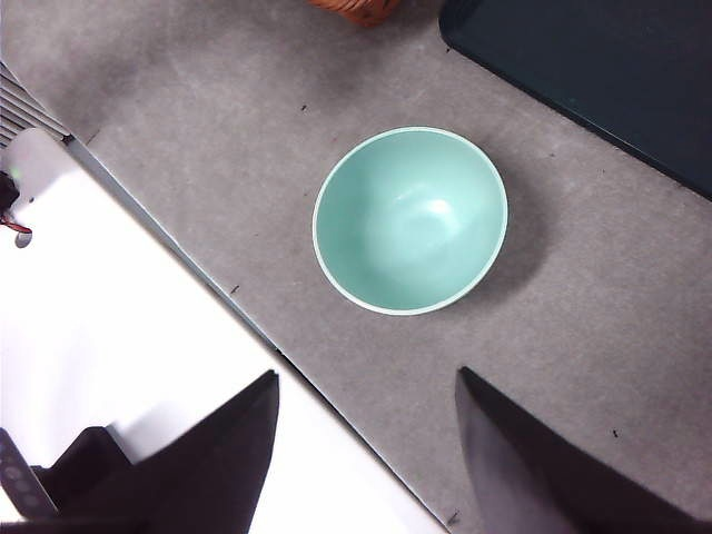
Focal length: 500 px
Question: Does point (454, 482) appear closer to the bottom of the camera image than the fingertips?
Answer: yes

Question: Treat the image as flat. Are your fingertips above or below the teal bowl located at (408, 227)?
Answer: below

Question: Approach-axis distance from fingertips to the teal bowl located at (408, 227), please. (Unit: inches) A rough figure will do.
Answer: ~10 in

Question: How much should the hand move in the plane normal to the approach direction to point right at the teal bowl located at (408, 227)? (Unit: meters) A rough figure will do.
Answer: right 0.03 m and down 0.03 m

